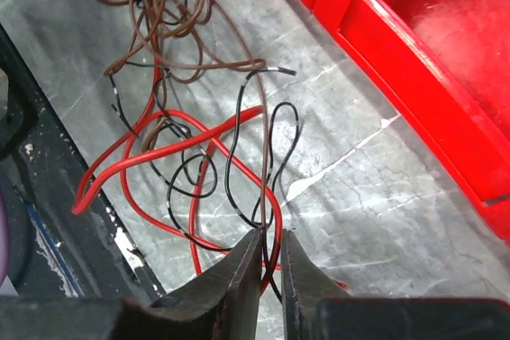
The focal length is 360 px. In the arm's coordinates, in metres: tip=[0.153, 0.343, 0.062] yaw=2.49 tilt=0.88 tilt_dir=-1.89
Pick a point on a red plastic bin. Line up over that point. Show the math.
Red plastic bin: pixel (466, 54)
Spot straight below the gripper: (306, 224)
Error right in the image ≈ 0.075 m
Error up in the image ≈ 0.080 m
Image right, in the arm's axes = (cos(yaw), sin(yaw)) = (cos(2.49), sin(2.49)) = (-0.795, 0.606)
Image up, in the arm's axes = (-sin(yaw), cos(yaw)) = (-0.606, -0.795)
Move = error right × image right + error up × image up = 0.075 × (-0.795, 0.606) + 0.080 × (-0.606, -0.795) = (-0.108, -0.018) m
Target = tip + move = (0.153, 0.343) + (-0.108, -0.018) = (0.045, 0.325) m
Length of the move = √((-0.108)² + (-0.018)²) = 0.109 m
Lined up already (within 0.02 m)? 0.109 ≥ 0.02, so no
